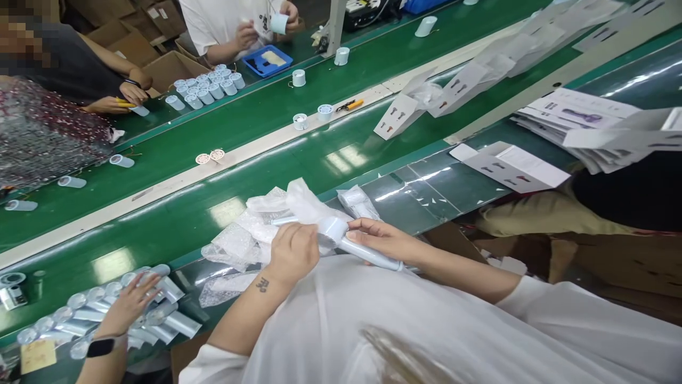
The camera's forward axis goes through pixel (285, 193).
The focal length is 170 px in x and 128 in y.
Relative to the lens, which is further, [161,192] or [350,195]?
[161,192]

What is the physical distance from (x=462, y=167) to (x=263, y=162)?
2.247ft

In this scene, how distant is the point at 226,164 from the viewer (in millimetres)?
655

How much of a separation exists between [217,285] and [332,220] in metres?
0.484

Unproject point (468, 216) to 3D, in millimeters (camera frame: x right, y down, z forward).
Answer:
(901, 151, 826)

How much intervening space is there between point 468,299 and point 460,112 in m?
0.869

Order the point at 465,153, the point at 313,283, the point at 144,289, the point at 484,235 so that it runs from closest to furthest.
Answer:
the point at 313,283
the point at 144,289
the point at 465,153
the point at 484,235

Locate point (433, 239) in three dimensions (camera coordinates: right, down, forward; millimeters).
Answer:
(968, 405, 1100)

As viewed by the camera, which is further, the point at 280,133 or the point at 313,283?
the point at 280,133

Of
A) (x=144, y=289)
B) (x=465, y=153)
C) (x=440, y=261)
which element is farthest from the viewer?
(x=465, y=153)

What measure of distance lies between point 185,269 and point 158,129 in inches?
31.23

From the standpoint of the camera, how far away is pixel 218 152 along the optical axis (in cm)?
63.0

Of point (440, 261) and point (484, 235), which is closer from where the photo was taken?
point (440, 261)

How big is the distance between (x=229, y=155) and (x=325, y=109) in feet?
1.410

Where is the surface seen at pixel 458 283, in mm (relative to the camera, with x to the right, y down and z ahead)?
(238, 164, 231)

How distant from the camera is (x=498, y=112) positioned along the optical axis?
440 millimetres

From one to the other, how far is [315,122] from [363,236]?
1.970 feet

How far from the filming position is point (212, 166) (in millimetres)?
664

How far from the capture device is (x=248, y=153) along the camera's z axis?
672 mm

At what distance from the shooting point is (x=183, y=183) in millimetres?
651

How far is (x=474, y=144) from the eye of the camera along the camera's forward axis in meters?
0.572

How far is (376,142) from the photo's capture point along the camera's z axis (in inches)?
25.41

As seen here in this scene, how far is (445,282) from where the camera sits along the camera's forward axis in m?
0.236
